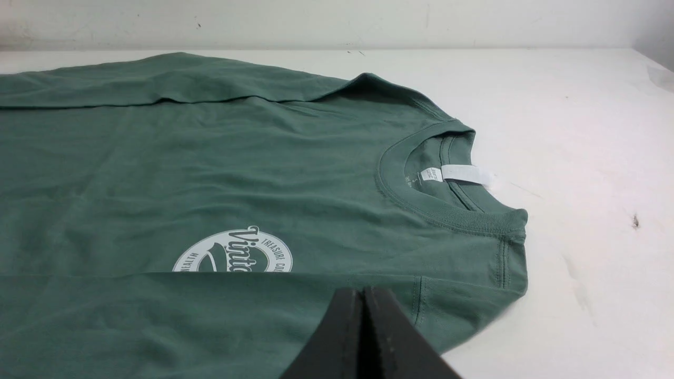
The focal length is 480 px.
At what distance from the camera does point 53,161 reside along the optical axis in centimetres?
44.6

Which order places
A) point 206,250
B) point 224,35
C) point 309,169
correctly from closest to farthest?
point 206,250 < point 309,169 < point 224,35

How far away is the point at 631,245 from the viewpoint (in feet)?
1.176

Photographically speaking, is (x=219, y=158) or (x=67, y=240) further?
(x=219, y=158)

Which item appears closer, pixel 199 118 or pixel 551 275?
pixel 551 275

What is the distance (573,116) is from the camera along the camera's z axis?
1.794 ft

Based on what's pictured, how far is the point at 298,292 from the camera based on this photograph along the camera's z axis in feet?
1.022

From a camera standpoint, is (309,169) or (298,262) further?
(309,169)

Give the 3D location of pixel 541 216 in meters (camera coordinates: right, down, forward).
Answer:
(0.157, 0.014, 0.388)

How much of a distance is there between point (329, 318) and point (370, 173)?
0.342m

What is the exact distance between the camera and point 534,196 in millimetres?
411

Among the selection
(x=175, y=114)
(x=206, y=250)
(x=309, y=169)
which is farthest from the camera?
(x=175, y=114)

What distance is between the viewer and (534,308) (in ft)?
1.002

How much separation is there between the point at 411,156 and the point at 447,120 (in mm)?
76

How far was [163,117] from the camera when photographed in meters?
0.530

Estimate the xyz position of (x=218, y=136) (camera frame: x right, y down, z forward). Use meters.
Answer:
(-0.132, -0.064, 0.491)

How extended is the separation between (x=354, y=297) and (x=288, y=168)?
34.5cm

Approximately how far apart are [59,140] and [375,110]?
33.1cm

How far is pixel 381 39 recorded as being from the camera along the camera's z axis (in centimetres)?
73.6

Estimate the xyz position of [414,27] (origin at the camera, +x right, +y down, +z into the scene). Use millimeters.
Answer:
(102, -259, 728)

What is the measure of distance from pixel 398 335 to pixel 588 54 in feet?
2.529

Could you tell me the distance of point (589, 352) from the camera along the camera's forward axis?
0.913 ft

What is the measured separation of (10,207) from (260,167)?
204 mm
